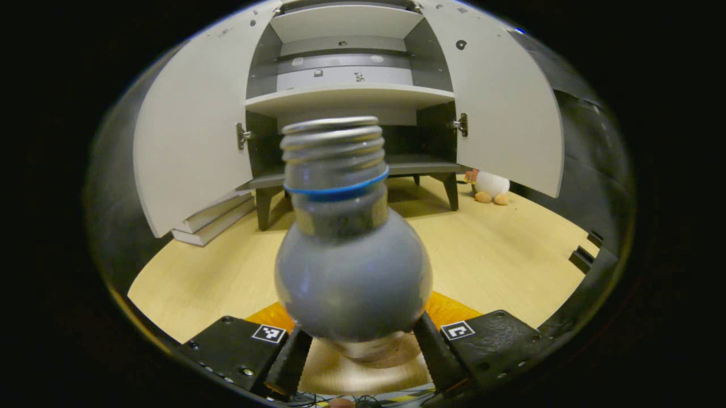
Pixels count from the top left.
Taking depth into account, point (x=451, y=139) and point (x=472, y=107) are 108 millimeters apart.
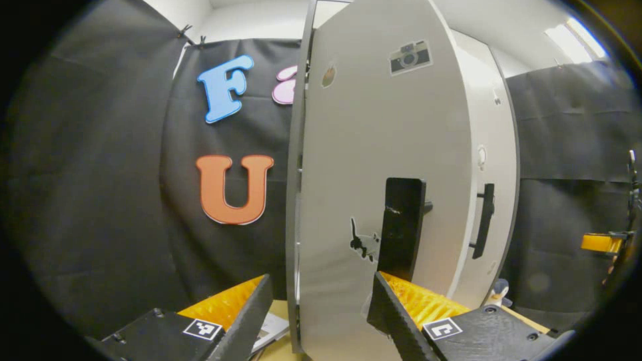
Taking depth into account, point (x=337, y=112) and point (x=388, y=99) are 82 millimeters apart.
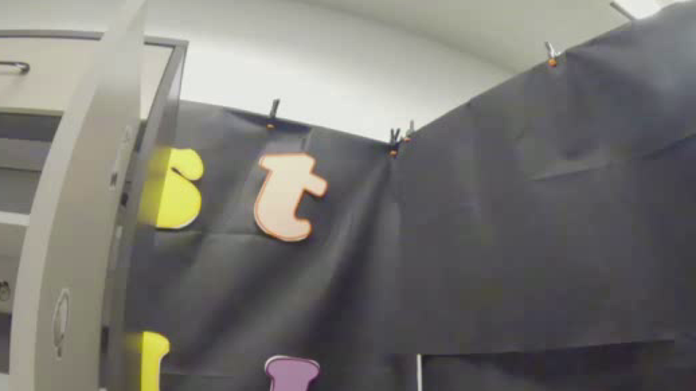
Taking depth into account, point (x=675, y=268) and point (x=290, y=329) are 830 millimeters apart.
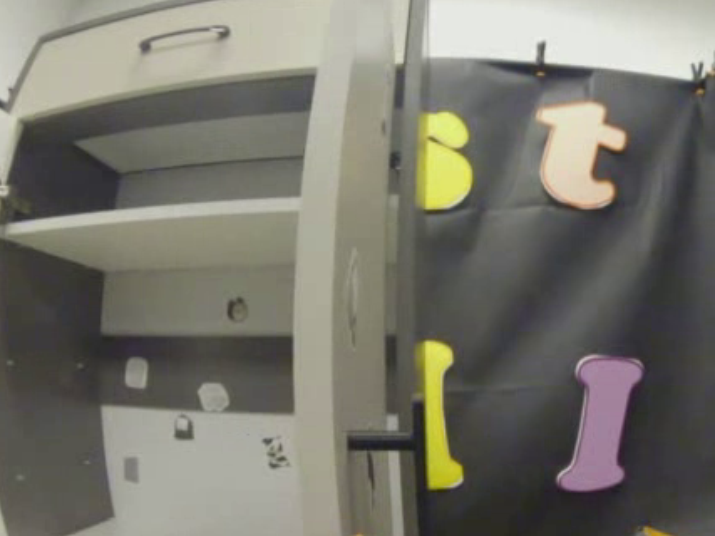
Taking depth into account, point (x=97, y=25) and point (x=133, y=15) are 53 millimeters apart.
